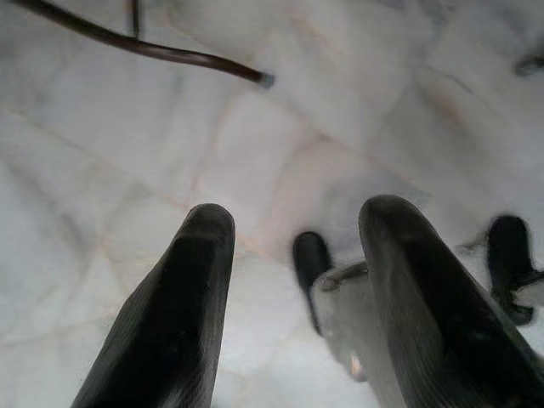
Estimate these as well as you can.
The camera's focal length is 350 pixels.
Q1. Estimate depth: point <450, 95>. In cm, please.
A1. 64.4 cm.

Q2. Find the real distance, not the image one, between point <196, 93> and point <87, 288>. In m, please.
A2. 0.435 m.

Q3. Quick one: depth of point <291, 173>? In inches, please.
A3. 25.7 in.

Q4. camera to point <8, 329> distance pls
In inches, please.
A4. 26.4 in.

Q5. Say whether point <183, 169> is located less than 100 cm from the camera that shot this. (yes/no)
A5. Yes.

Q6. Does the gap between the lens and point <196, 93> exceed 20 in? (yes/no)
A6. Yes.

